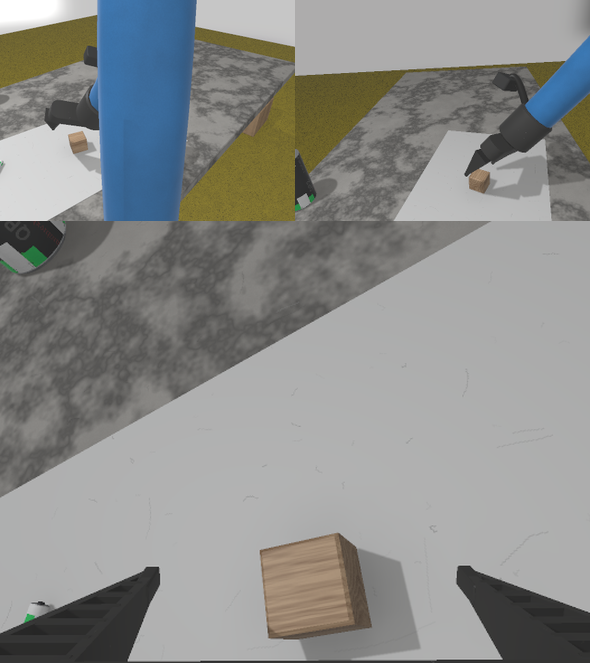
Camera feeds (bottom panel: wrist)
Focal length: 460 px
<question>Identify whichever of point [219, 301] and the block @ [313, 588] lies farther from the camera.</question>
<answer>Point [219, 301].</answer>
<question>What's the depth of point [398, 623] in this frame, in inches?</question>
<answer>About 7.6in.</answer>
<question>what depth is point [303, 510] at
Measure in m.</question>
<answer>Around 0.226m.</answer>
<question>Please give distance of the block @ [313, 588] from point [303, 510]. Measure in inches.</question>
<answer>About 2.2in.</answer>
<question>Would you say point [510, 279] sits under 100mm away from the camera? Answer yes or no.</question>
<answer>no</answer>
